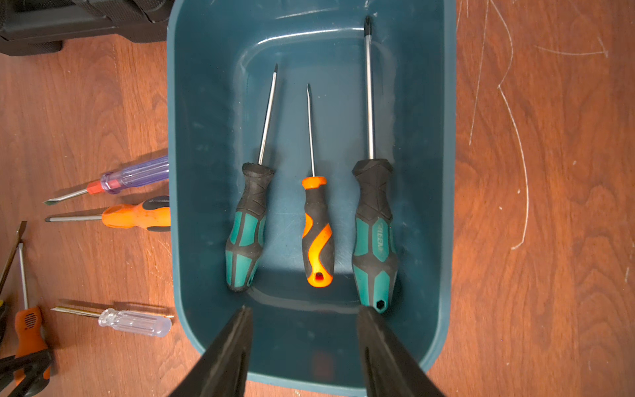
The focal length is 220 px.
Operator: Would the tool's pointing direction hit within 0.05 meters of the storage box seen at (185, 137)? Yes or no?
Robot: no
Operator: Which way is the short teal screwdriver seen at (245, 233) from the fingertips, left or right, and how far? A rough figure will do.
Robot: 0.05 meters left
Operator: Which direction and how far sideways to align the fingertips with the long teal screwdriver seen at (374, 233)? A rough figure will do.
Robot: 0.04 meters right
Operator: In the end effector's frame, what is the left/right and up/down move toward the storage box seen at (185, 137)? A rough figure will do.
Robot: 0.08 meters left; 0.05 meters up
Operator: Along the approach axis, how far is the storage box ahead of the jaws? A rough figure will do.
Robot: 0.09 meters
